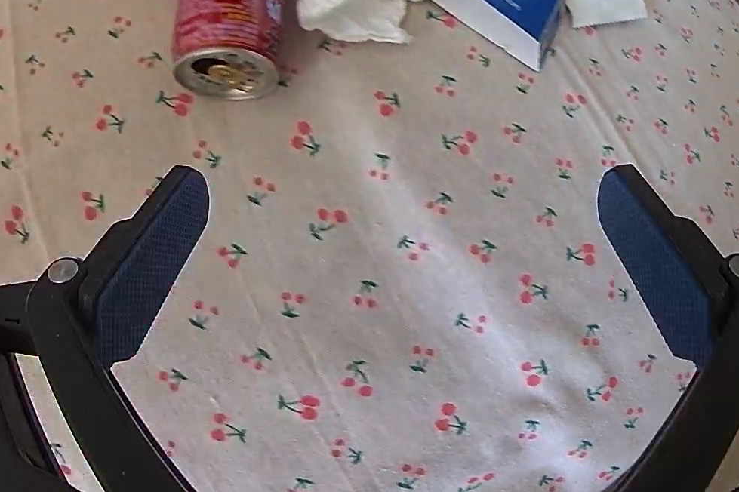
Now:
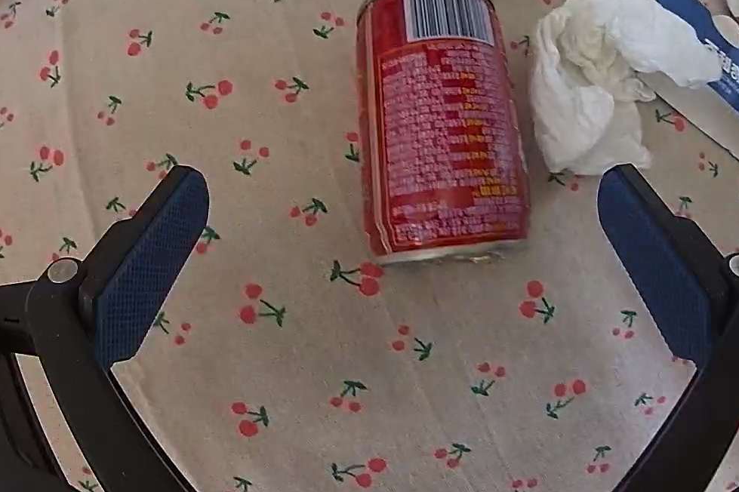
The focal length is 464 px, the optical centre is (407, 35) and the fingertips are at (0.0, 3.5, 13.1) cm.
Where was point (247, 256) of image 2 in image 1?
[106, 86]
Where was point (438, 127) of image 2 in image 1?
out of view
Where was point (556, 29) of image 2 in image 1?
out of view
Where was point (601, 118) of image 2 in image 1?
out of view
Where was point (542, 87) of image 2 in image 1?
out of view
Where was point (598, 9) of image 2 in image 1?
out of view
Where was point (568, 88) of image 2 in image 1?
out of view
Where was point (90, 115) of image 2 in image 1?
[23, 5]
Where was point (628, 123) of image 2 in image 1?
[389, 11]
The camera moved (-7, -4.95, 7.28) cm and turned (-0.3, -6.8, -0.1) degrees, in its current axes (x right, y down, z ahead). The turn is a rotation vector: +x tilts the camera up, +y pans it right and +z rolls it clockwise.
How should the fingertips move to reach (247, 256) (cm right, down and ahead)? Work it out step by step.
Match in image 1: (106, 86)
Lens distortion: too large to triangulate
Depth by eye ≈ 13.6 cm
Right of the camera ≈ -5.3 cm
Down from the camera ≈ 7.4 cm
From the fingertips = (right, down, depth) - fingertips = (-5.3, 7.4, 13.6) - (0.0, 3.5, 13.1) = (-5.3, 3.9, 0.5) cm
Is that point where the fingertips would close? no
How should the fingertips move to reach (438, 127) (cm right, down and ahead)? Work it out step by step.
Match in image 1: out of view, so can't triangulate
Depth by eye ≈ 12.4 cm
Right of the camera = (x - centre x) × depth / focal length = (438 - 407) × 12.4 / 464 = 0.8 cm
Down from the camera = (y - centre y) × depth / focal length = (127 - 35) × 12.4 / 464 = 2.5 cm
From the fingertips = (right, down, depth) - fingertips = (0.8, 2.5, 12.4) - (0.0, 3.5, 13.1) = (0.8, -1.0, -0.7) cm
Is that point where the fingertips would close? maybe
